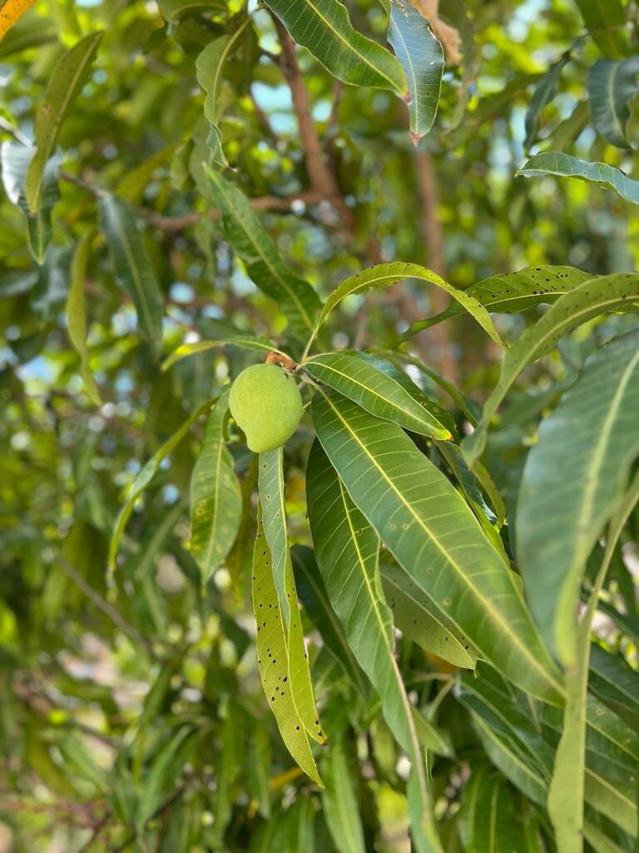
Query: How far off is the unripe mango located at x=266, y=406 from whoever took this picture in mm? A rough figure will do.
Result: 815 mm
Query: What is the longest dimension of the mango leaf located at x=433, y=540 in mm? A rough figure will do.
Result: 238 mm
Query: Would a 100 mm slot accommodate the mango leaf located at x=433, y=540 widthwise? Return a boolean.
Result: true
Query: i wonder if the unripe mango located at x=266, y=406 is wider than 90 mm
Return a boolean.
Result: false
